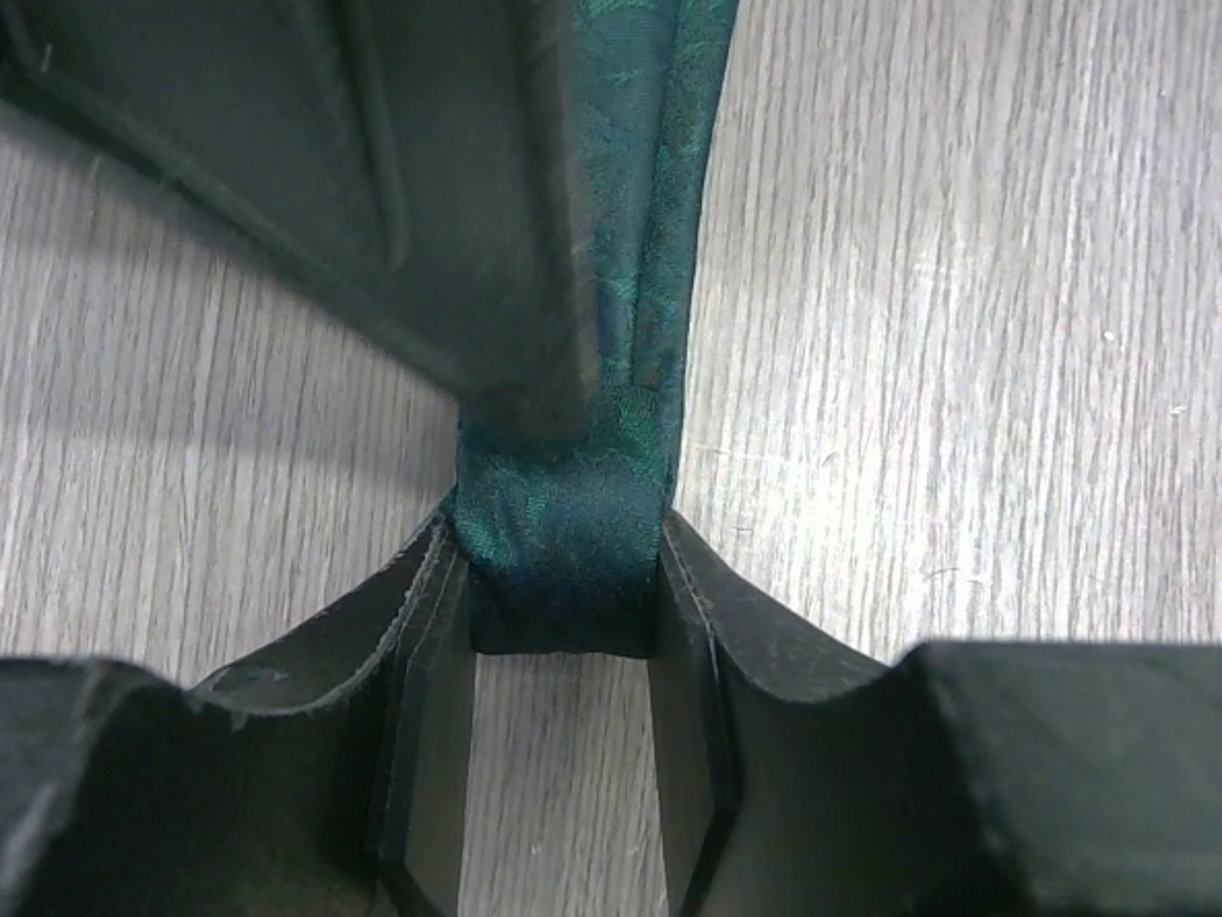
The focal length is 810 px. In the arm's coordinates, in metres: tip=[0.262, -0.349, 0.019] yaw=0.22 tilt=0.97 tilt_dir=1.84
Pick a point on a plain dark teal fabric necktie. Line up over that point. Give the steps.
Plain dark teal fabric necktie: pixel (645, 195)
Going straight down, the gripper lands at: (561, 525)
Error right in the picture ≈ 0.015 m
Error up in the picture ≈ 0.058 m
Picture right, in the arm's axes = (cos(yaw), sin(yaw)) = (cos(0.22), sin(0.22)) = (0.976, 0.218)
Picture up, in the arm's axes = (-sin(yaw), cos(yaw)) = (-0.218, 0.976)
Move = error right × picture right + error up × picture up = 0.015 × (0.976, 0.218) + 0.058 × (-0.218, 0.976) = (0.002, 0.060) m
Target = tip + move = (0.262, -0.349) + (0.002, 0.060) = (0.264, -0.289) m
Length of the move = √(0.002² + 0.060²) = 0.060 m
Already lined up (within 0.02 m)? 0.060 ≥ 0.02, so no
